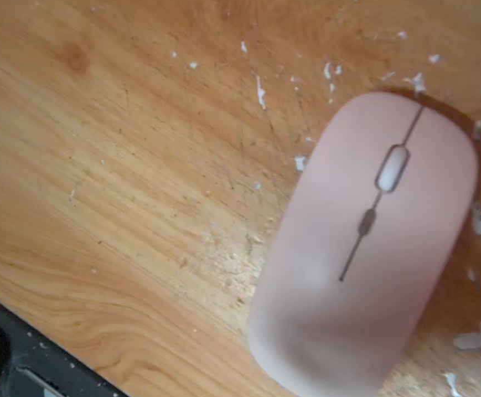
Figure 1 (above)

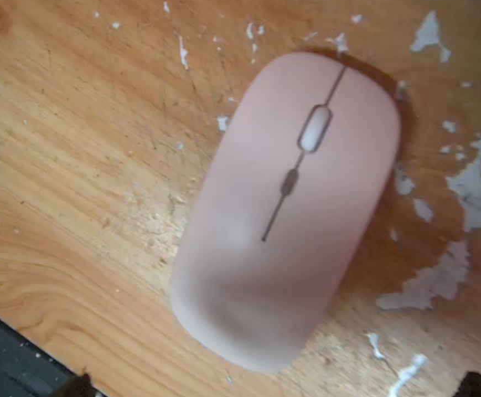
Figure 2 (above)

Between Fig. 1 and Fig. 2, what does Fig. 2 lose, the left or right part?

left

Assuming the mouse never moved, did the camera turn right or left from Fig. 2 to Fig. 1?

left

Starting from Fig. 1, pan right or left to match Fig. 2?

right

